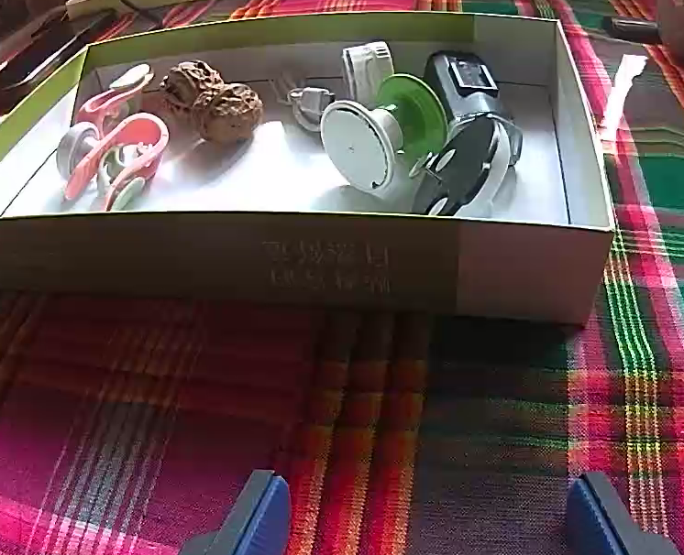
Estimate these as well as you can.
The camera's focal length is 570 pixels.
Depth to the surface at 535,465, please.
Approx. 12.1 cm.
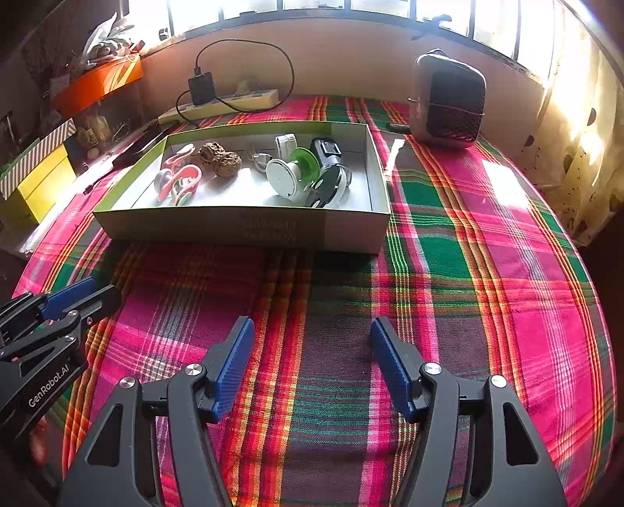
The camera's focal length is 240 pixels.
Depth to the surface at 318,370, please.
Approx. 11.2 cm.
